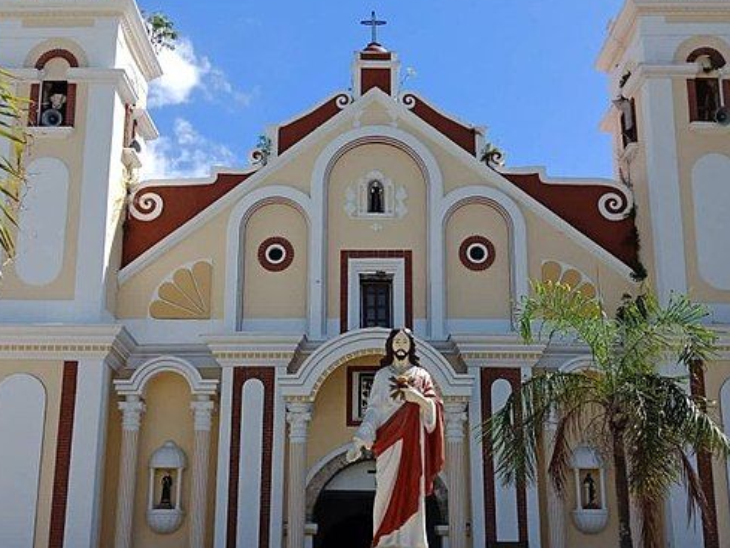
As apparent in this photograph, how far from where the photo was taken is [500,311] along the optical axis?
21.6m

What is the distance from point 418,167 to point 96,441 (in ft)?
30.0

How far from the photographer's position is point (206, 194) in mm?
22819

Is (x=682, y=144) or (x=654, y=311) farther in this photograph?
(x=682, y=144)

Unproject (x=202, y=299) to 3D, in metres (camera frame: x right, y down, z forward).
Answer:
(-3.56, 0.56, 21.90)

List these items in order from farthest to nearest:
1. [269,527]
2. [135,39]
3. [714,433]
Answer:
1. [135,39]
2. [269,527]
3. [714,433]

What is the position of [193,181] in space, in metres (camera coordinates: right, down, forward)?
(-3.90, -2.10, 22.82)

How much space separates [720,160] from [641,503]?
1079 cm

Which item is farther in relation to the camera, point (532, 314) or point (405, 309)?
point (405, 309)

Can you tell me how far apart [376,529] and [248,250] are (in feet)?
49.2

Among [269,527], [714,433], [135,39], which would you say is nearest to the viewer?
[714,433]

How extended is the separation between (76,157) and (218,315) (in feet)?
14.9

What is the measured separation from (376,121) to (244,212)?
3.69m

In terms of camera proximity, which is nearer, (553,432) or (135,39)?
(553,432)

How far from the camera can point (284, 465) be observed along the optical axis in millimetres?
19932

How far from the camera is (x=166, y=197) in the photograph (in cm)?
2284

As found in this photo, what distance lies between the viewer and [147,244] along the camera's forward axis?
2243cm

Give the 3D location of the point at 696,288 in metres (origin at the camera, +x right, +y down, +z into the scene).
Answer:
(6.98, 0.32, 20.96)

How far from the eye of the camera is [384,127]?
22772 millimetres

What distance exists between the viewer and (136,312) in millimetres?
21807

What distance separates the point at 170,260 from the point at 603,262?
9566mm

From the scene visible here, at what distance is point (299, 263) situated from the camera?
22032mm

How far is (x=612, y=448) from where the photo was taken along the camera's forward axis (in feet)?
46.3
